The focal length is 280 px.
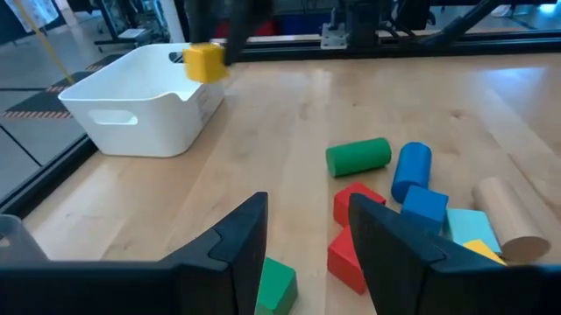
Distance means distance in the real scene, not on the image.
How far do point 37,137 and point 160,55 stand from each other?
2.484 meters

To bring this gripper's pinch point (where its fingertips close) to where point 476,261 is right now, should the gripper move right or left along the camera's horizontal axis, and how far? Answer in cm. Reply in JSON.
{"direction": "right", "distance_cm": 3.0}

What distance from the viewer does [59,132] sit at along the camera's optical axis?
89.16 inches

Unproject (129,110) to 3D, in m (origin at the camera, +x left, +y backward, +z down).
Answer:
(0.161, -0.297, -0.052)

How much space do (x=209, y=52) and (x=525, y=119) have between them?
0.382 metres

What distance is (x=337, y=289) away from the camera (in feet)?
0.660

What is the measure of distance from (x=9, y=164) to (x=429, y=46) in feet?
8.374

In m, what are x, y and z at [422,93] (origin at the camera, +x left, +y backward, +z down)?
(-0.210, -0.424, -0.101)

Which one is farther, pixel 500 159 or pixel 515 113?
pixel 515 113

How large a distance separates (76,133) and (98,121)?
2.374m

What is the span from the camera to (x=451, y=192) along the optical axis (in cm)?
26.5

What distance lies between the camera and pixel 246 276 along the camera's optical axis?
73 millimetres

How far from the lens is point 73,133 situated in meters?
2.228

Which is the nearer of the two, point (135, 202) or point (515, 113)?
point (135, 202)

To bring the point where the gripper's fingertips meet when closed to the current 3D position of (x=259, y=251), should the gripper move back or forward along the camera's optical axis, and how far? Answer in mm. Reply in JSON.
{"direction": "back", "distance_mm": 23}

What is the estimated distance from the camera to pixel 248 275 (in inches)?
2.96

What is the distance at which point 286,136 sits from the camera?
0.359m

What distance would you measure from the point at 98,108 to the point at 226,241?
30.8 centimetres

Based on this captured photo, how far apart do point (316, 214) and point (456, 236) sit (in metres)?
0.110

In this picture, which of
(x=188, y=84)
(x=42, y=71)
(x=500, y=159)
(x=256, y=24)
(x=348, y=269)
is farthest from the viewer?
(x=42, y=71)

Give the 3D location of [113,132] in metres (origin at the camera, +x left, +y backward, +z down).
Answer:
(0.194, -0.324, -0.032)

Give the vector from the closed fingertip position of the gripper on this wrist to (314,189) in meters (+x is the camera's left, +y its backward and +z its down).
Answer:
(-0.021, -0.173, 0.010)

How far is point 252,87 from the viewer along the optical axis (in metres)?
0.489

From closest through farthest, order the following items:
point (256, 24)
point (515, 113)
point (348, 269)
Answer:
1. point (348, 269)
2. point (256, 24)
3. point (515, 113)

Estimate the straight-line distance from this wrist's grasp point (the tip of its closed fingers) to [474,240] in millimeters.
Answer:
148

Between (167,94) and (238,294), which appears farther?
(167,94)

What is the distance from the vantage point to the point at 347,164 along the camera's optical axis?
27.9 cm
